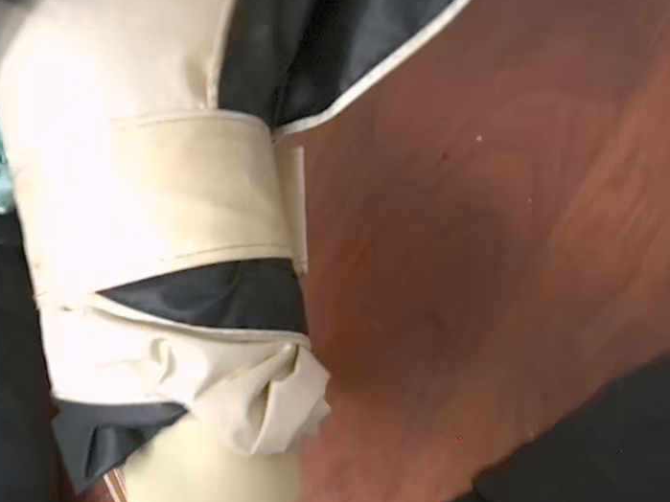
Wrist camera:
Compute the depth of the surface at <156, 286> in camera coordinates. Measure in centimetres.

12.4 centimetres.

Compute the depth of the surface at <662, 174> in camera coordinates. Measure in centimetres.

21.6 centimetres.

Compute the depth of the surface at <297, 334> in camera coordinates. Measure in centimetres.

13.4 centimetres.

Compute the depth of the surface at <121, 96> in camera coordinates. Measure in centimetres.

12.9 centimetres.

